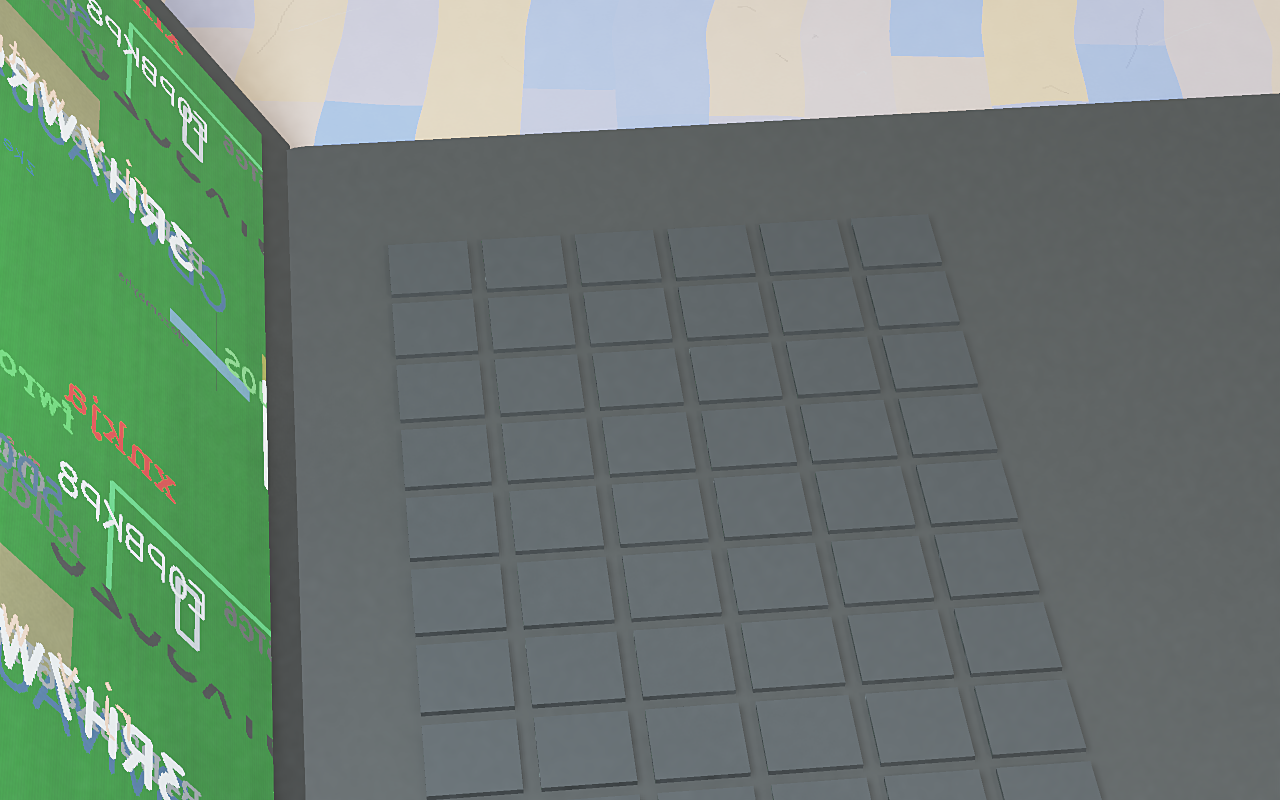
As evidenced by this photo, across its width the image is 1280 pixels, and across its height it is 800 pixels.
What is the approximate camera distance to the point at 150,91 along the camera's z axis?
1.891 ft

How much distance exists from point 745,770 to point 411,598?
0.234 ft

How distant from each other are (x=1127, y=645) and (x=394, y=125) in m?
0.221

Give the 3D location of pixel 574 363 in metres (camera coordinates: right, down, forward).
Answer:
(-0.013, -0.007, 0.576)

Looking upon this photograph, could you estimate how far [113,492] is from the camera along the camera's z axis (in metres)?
0.482

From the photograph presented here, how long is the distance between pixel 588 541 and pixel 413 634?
38mm

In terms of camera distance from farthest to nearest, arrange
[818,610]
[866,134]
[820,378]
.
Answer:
[866,134] > [820,378] > [818,610]

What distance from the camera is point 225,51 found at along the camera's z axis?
679mm

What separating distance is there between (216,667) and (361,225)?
149mm

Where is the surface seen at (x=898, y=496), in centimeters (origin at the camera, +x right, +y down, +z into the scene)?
(4.8, 1.8, 54.8)

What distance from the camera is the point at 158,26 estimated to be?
1.957ft

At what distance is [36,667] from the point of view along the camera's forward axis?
0.433 m

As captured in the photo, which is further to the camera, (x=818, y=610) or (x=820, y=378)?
(x=820, y=378)

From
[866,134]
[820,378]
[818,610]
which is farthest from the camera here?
[866,134]

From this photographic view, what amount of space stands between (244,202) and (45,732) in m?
0.187

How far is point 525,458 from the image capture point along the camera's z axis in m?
0.555

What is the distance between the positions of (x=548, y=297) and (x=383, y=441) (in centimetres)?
5.2

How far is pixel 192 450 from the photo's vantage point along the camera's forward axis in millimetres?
516

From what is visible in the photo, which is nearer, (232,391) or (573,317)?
(232,391)

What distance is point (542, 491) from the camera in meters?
0.548

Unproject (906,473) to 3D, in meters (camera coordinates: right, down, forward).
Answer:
(0.050, 0.014, 0.554)

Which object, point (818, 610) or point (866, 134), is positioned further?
point (866, 134)

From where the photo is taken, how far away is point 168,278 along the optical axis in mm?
542
